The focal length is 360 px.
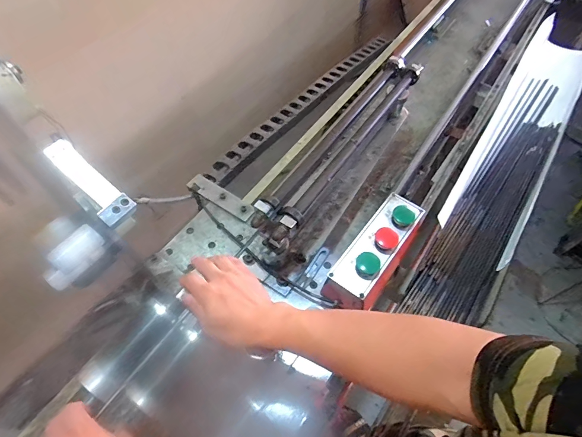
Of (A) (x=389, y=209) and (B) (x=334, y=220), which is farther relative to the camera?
(B) (x=334, y=220)

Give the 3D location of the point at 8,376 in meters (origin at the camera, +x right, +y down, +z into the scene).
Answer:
(-0.922, 0.514, 1.190)

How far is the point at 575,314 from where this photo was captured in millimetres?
1388

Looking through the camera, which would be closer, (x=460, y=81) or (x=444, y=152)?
(x=444, y=152)

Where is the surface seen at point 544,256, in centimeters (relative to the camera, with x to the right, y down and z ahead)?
(108.1, 16.3, 155.2)

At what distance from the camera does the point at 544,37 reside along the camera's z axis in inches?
40.80

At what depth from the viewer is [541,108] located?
38.35 inches

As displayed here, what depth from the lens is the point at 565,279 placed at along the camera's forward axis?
1416mm

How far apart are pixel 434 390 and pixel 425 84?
110.0cm

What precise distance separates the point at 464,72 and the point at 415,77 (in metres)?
0.567

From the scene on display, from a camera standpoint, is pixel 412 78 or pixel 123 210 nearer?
pixel 123 210

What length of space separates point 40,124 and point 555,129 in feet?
3.539

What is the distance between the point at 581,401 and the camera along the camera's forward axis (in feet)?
0.804

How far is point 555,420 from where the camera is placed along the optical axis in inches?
10.02

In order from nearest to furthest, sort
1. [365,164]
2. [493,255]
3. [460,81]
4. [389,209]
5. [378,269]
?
1. [378,269]
2. [389,209]
3. [493,255]
4. [365,164]
5. [460,81]

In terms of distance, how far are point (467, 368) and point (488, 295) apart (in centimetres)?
45.3

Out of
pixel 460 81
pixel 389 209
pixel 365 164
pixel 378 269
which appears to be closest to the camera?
pixel 378 269

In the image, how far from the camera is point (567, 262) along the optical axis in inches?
59.57

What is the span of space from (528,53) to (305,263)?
95.9 cm

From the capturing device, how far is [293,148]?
101.7cm

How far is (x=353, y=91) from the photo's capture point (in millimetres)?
1402

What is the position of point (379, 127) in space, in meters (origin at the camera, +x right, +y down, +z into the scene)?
(0.215, -0.220, 0.885)

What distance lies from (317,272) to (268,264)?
0.325 ft
